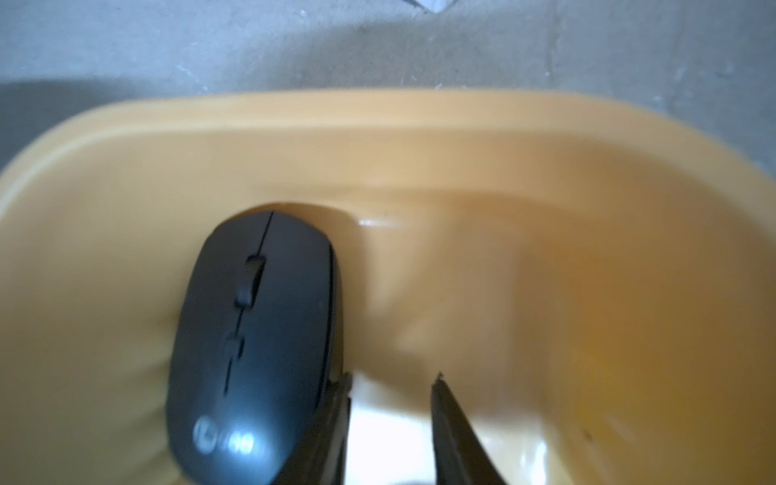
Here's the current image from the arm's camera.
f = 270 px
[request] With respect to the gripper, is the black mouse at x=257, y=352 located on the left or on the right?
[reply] left
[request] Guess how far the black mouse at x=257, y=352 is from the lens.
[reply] roughly 85mm
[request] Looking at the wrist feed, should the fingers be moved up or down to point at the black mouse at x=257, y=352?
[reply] up
